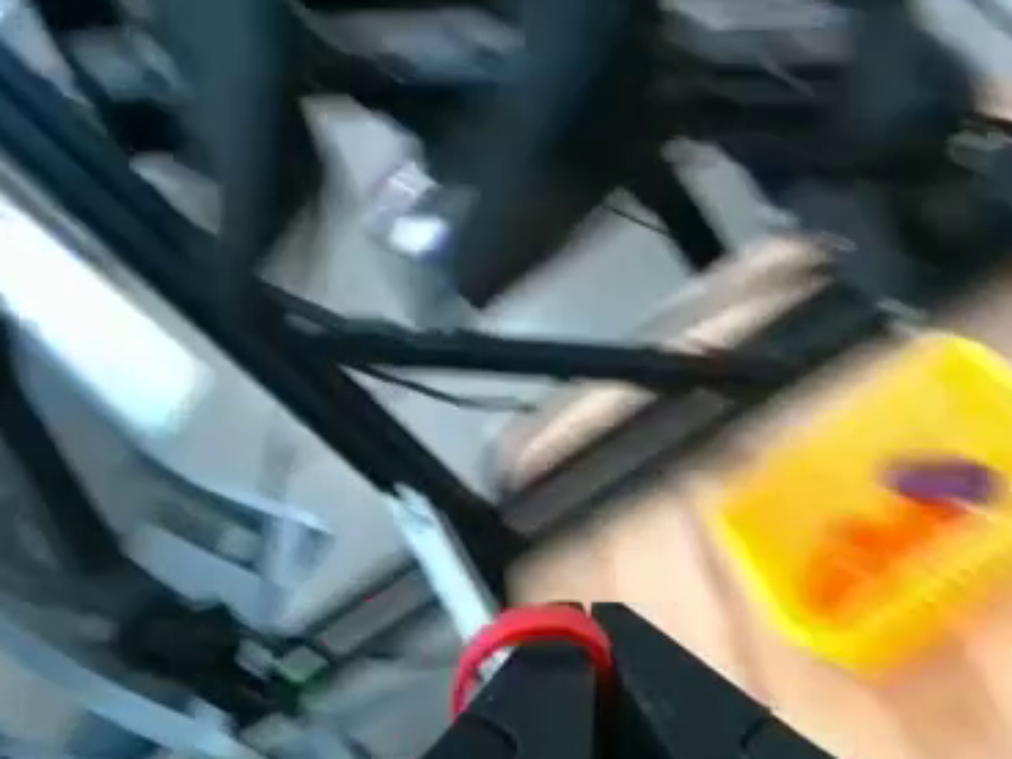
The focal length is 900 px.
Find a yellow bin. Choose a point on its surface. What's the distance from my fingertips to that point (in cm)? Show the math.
Where the fingertips would meet: pixel (591, 638), depth ≈ 10.9 cm
Yellow bin: pixel (947, 402), depth ≈ 46.2 cm
Ahead = object depth − fingertip depth = 46.2 − 10.9 = 35.3 cm
Right of the fingertips ≈ 21.9 cm
Down from the fingertips ≈ -6.2 cm
Total distance = √(ahead² + right² + down²) = √(35.3² + 21.9² + (-6.2)²) = 42.0 cm
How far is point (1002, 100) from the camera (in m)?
0.61
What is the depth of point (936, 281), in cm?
53.5
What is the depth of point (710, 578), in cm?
52.4
